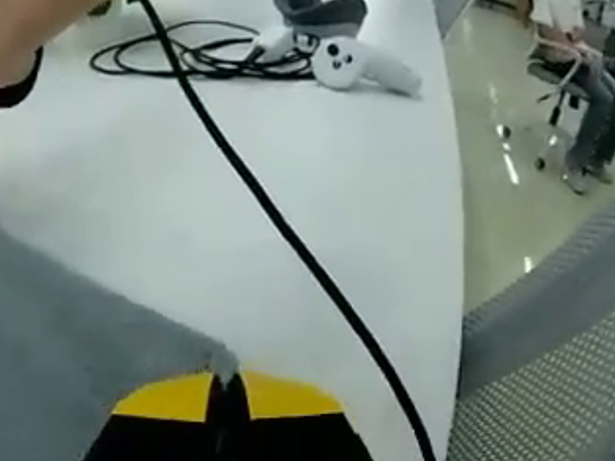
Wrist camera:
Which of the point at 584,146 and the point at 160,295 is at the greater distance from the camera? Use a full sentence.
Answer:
From the camera's viewpoint, the farther of the point at 584,146 and the point at 160,295 is the point at 584,146.
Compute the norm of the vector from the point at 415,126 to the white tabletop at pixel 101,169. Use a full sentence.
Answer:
The point at 415,126 and the white tabletop at pixel 101,169 are 31.5 cm apart.
